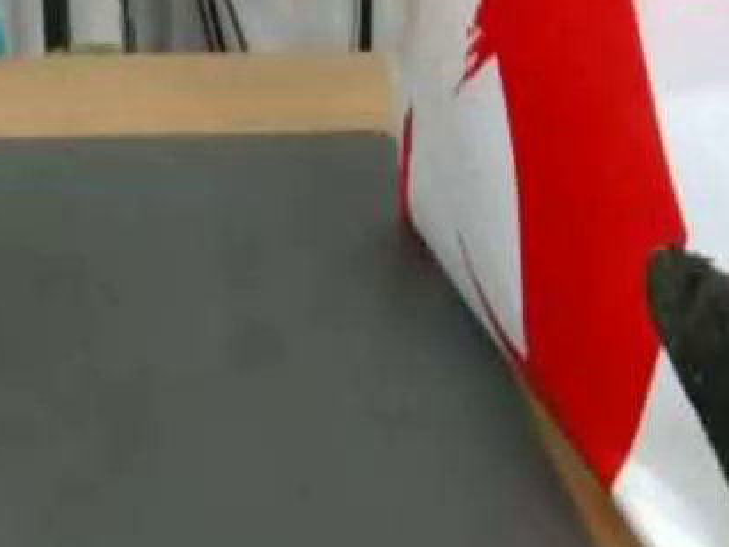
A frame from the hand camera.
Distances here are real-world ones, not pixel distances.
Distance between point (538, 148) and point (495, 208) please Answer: The distance is about 38 mm.
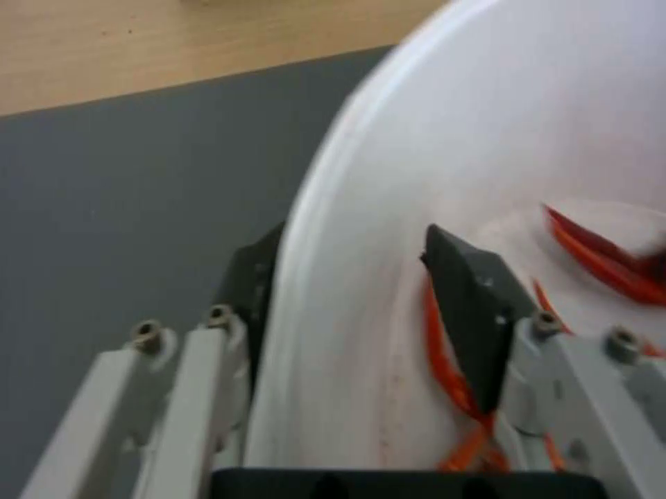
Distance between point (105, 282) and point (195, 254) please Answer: The distance is about 52 mm.
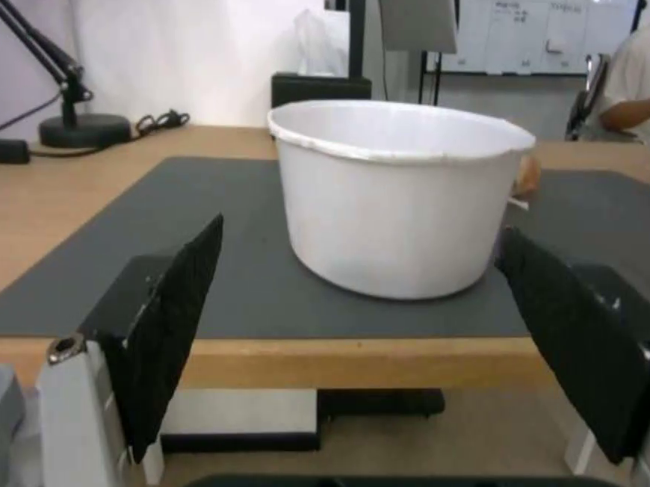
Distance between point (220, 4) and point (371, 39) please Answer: The distance is about 2239 mm.
